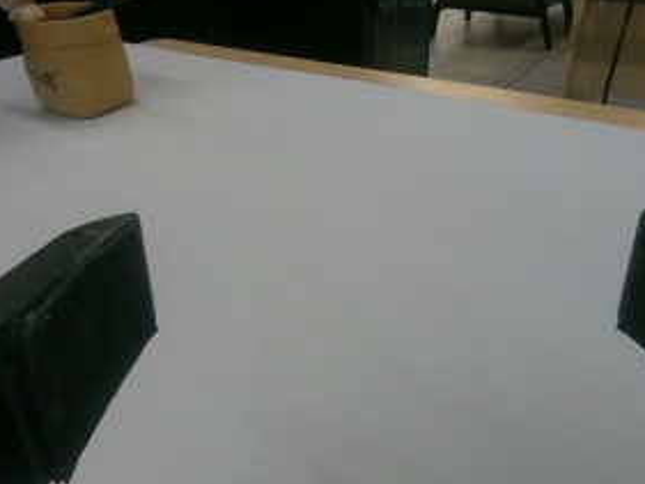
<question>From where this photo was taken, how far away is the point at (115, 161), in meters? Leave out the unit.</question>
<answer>0.355</answer>
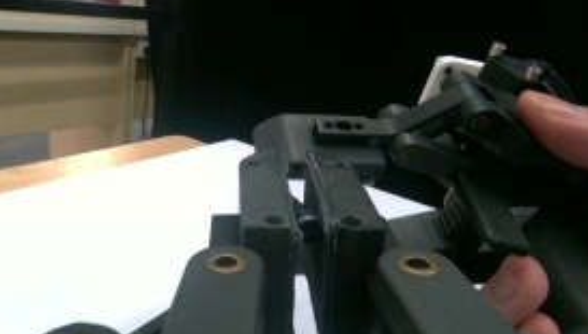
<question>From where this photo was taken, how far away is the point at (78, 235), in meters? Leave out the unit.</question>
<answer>0.342</answer>
